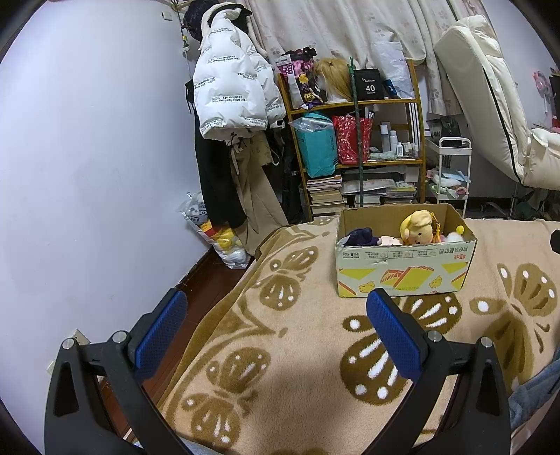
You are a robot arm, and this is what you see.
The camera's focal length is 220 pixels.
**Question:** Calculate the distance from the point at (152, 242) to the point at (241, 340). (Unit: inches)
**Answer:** 32.6

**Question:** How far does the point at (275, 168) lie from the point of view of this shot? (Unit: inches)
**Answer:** 46.9

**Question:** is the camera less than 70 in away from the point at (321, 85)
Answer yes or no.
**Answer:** Yes

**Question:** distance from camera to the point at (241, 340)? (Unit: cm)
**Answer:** 34.3

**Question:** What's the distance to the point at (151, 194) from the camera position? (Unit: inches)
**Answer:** 36.7

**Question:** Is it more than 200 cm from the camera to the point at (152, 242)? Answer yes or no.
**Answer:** No

